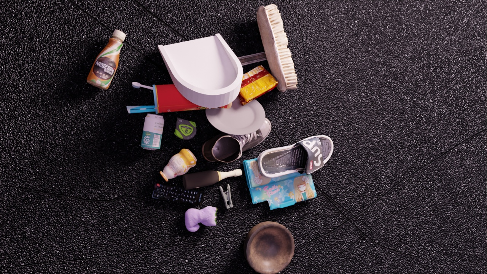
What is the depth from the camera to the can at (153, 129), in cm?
100.8
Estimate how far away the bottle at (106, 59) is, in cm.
96.7
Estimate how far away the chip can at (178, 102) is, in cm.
99.4
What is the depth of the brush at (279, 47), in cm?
107.6
